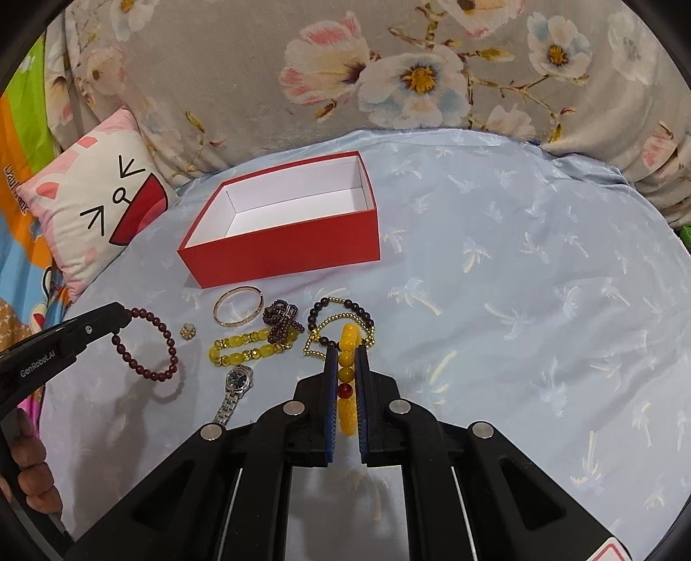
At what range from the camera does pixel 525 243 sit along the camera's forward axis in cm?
27.6

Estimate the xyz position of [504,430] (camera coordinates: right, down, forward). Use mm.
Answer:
(114, 102, 150)

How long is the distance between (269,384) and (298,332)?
0.055 m

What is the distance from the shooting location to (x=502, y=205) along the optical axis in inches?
13.12

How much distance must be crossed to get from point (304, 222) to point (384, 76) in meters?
0.376

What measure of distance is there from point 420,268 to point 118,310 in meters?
0.277

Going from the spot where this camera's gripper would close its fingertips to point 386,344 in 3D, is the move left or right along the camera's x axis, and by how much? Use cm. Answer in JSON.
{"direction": "right", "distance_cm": 3.2}

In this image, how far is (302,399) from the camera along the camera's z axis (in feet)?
0.280

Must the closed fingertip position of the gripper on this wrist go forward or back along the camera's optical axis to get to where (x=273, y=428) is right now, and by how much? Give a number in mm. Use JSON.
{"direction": "back", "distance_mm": 62}

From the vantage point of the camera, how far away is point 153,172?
0.473 meters

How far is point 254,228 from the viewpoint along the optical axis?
37.8 centimetres

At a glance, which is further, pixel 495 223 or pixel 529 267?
pixel 495 223

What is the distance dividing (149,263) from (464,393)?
499 mm

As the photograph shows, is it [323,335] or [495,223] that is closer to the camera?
[323,335]

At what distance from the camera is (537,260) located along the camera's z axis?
10.00 inches

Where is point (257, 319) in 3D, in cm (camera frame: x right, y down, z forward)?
(-9.1, 3.0, 25.9)

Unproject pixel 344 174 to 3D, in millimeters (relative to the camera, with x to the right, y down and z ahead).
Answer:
(-4, -180, 392)

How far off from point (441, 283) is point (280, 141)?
1.573 feet

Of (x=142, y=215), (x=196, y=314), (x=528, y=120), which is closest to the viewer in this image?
(x=196, y=314)

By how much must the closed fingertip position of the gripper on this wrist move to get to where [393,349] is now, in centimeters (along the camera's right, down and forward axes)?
(3.7, 1.2, 8.6)

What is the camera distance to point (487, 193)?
0.352 meters

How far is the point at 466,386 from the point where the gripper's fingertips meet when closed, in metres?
0.110

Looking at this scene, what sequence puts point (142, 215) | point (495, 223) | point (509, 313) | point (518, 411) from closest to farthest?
point (518, 411)
point (509, 313)
point (495, 223)
point (142, 215)

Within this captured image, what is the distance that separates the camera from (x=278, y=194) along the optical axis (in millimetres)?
406

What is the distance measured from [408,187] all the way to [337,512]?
403 millimetres

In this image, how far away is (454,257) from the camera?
0.906 ft
